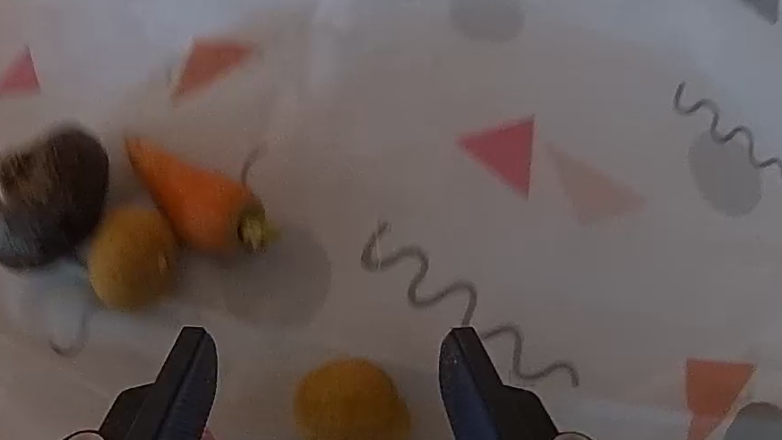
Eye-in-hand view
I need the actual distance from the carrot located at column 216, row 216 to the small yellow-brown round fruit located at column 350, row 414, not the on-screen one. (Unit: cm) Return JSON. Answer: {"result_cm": 6.0}
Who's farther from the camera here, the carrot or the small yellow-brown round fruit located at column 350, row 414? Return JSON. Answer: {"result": "carrot"}
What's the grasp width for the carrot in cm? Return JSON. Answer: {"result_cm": 2.0}
